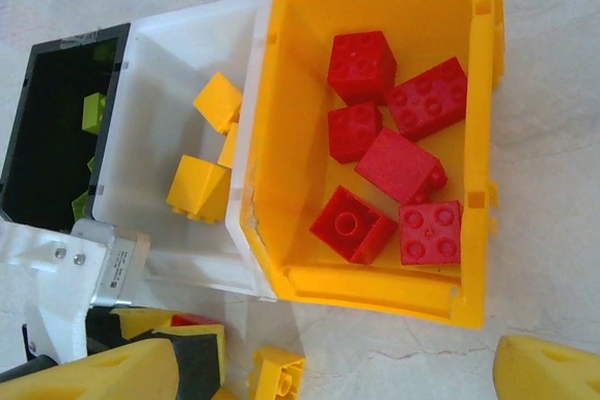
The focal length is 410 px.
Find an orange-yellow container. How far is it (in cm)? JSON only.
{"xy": [437, 8], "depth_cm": 22.1}
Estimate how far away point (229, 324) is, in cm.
29.9
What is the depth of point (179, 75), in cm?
31.1
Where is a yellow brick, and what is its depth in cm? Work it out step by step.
Pixel: (218, 102)
Opposite edges: (206, 118), (236, 88)
Size in pixels = √((236 − 206)² + (118 − 88)²) = 42 px
Real size ≈ 3.1 cm
Depth = focal length × real size ÷ size in pixels = 410 × 3.1 ÷ 42 = 30.3 cm
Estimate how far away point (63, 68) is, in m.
0.35
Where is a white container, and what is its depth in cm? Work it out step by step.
Pixel: (176, 50)
Opposite edges: (182, 10), (183, 282)
Size in pixels = √((183 − 182)² + (282 − 10)²) = 272 px
Real size ≈ 18.1 cm
Depth = focal length × real size ÷ size in pixels = 410 × 18.1 ÷ 272 = 27.3 cm
